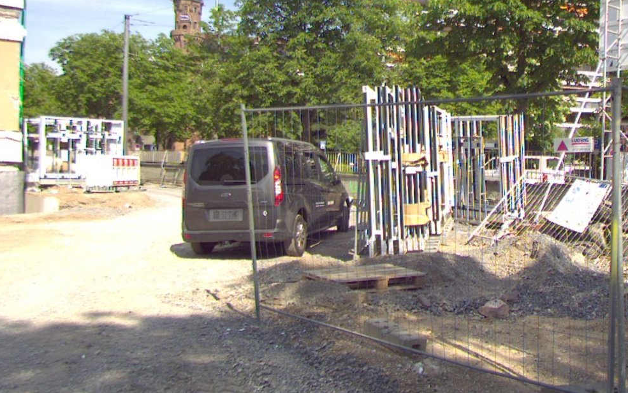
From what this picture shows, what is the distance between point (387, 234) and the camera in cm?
870

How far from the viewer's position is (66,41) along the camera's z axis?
55.6m

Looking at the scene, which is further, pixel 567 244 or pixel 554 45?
pixel 554 45

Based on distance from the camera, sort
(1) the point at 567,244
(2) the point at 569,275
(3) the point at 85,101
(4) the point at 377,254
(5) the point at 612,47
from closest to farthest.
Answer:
(2) the point at 569,275 → (4) the point at 377,254 → (1) the point at 567,244 → (5) the point at 612,47 → (3) the point at 85,101

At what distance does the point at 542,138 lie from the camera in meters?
54.1

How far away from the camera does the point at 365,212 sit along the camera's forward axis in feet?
30.0

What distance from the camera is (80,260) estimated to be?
32.1ft

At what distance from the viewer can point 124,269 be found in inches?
359

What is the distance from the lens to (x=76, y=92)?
54.4m

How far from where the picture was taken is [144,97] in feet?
151

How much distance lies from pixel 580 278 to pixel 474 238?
416 cm

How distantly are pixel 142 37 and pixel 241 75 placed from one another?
2955 centimetres

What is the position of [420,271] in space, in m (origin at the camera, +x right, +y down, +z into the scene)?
(1.24, 0.84, 7.26)

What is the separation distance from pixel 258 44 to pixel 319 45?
10.8 ft

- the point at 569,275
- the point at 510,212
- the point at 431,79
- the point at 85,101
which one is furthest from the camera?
the point at 85,101

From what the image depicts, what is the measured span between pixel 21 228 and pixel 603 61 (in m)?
12.6

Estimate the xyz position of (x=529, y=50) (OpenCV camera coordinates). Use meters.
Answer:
(6.99, -4.56, 19.68)

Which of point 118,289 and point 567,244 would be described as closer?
point 118,289

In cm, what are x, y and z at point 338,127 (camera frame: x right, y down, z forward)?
(21, -53, 505)

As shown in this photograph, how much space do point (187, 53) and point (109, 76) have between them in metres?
16.6

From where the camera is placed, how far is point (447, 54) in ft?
68.8

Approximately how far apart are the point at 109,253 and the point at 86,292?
295cm
